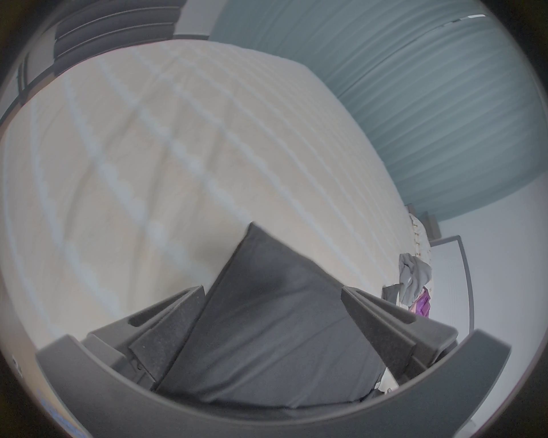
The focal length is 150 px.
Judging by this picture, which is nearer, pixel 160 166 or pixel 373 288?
pixel 160 166

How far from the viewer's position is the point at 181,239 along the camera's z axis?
0.128 metres

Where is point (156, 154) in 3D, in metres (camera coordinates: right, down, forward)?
(-0.129, -0.072, 0.131)

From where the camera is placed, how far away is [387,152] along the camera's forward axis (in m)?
1.101

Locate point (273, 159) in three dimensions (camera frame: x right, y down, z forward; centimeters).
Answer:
(0.0, -9.6, 22.9)

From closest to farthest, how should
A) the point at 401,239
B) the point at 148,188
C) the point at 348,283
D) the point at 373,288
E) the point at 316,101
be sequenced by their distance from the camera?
1. the point at 148,188
2. the point at 348,283
3. the point at 373,288
4. the point at 316,101
5. the point at 401,239

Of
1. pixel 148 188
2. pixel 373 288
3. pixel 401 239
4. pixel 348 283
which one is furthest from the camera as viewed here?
pixel 401 239

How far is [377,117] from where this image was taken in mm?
945

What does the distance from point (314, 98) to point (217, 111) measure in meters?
0.492

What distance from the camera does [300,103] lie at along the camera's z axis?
38.0 cm

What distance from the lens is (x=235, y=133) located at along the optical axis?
202 mm

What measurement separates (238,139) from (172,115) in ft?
0.328

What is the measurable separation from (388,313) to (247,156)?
22.1 cm

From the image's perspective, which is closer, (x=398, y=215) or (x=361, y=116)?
(x=398, y=215)

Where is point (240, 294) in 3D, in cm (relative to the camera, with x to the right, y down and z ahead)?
(-3.4, 7.6, 14.0)

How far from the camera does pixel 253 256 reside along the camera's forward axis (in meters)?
0.159

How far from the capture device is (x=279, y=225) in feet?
0.652

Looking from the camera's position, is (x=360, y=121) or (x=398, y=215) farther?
(x=360, y=121)

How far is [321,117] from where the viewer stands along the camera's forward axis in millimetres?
432

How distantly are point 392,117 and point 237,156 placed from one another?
4.826ft

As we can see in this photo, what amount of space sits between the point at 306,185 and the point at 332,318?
226 mm

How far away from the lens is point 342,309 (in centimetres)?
21.2

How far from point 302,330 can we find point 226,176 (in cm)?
21.9
